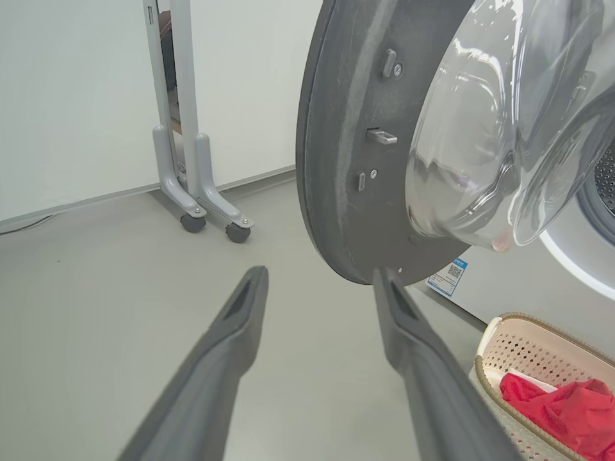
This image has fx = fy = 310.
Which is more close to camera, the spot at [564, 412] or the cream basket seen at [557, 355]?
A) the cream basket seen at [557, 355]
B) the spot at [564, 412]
B
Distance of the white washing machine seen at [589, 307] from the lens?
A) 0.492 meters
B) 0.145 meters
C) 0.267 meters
A
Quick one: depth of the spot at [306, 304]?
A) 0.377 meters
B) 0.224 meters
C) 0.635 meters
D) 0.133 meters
C
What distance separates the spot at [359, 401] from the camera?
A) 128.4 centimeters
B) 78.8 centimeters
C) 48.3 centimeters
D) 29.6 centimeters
C
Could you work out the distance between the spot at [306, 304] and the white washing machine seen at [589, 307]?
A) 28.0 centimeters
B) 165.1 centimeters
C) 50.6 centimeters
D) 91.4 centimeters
C
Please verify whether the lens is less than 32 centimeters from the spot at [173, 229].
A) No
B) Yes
A
